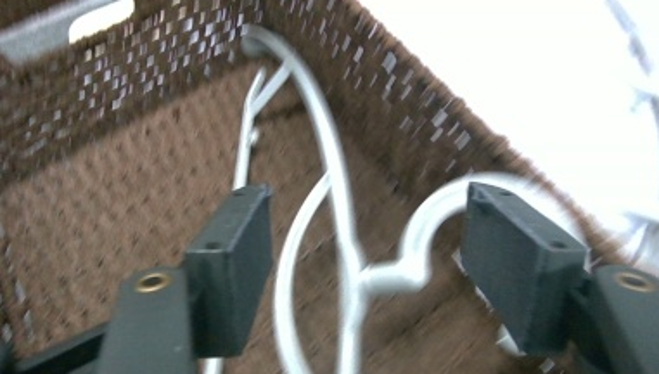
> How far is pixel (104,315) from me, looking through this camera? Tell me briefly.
The depth is 23.2 cm.
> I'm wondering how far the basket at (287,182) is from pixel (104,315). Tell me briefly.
Around 14.0 cm, point to point.
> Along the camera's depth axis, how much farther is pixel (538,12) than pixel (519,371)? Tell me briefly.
Estimated 12.4 cm.
